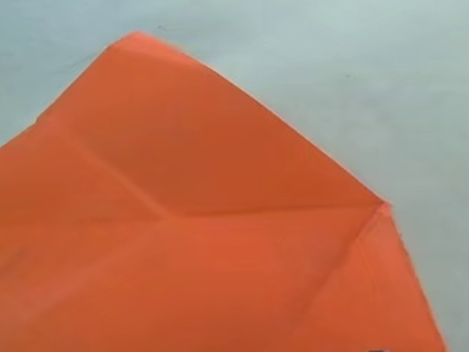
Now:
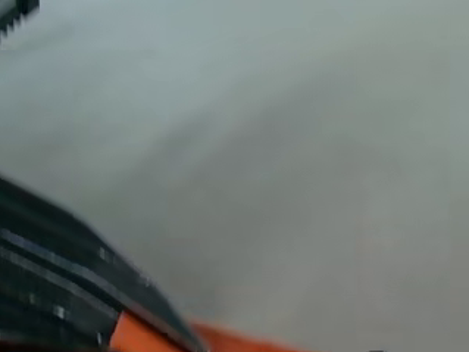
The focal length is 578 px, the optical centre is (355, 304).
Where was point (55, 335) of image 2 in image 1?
moved
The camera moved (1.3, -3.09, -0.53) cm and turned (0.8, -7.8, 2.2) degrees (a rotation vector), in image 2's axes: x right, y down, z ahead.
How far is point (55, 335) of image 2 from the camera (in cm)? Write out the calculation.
In image 1: it moved, so can't triangulate
Depth ≈ 11.8 cm
